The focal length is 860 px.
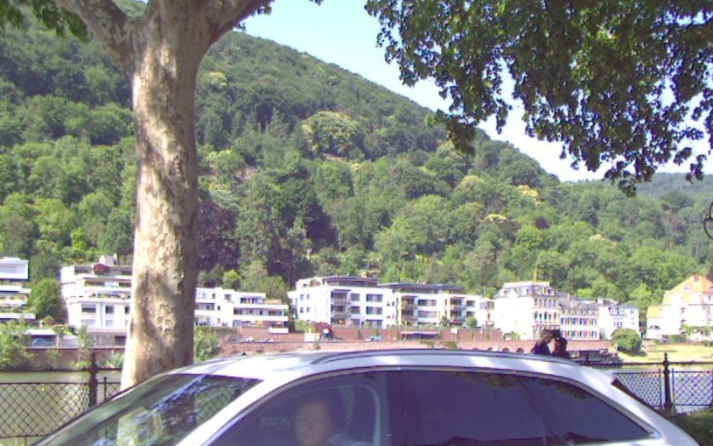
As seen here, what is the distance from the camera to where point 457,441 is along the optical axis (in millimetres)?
3711

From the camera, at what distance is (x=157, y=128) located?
26.7 feet

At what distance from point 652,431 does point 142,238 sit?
525 cm

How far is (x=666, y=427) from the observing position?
422 centimetres

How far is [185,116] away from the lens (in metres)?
8.28

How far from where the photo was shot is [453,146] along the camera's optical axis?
68.5 ft

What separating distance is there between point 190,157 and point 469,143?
44.2 ft

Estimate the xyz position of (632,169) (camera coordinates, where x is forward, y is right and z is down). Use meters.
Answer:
(21.42, 6.53, -1.17)

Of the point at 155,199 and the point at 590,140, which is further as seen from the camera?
the point at 590,140

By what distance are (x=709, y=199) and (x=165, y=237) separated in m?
11.1

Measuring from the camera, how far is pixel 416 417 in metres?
3.85

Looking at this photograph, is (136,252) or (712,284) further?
(712,284)

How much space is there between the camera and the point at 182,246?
321 inches

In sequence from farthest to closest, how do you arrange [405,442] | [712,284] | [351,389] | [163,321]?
[712,284] > [163,321] > [405,442] > [351,389]

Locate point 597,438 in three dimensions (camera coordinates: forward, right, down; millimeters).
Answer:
(3921, 1092, 943)

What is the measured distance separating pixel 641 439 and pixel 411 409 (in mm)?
1160

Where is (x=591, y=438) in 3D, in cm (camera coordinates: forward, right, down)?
(392, 106, 94)

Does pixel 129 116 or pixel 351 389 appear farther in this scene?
pixel 129 116

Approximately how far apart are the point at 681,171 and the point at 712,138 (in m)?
4.59

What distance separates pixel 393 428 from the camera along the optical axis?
3876mm

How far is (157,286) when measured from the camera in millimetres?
8023

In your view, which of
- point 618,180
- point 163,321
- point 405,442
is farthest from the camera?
point 618,180

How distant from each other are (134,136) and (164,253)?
3.63ft
